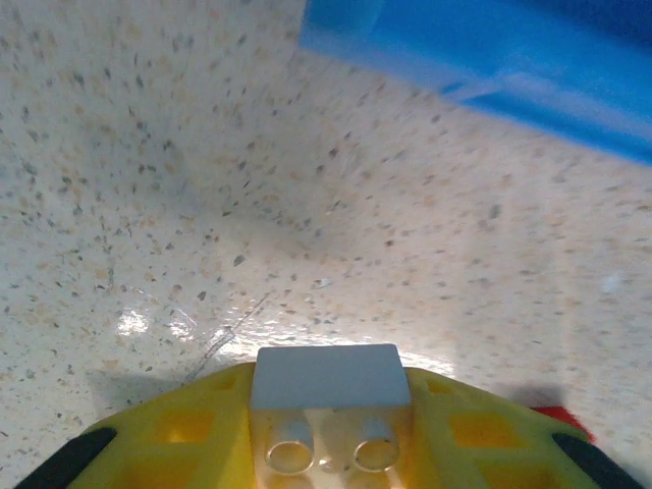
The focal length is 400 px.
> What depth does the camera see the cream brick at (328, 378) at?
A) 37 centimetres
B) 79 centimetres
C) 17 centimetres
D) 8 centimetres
D)
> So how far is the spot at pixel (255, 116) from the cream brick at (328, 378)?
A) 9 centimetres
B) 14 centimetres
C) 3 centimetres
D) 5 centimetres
A)
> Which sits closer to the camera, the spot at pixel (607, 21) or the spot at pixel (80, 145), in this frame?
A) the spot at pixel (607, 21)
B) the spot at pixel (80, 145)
A)
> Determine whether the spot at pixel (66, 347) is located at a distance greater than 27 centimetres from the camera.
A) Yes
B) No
B)
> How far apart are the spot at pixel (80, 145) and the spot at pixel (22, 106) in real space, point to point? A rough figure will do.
2 centimetres
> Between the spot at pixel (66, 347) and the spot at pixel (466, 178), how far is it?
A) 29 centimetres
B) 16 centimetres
B)
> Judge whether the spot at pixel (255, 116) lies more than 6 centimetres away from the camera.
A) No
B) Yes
B)
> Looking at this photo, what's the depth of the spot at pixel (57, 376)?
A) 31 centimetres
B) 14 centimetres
B)
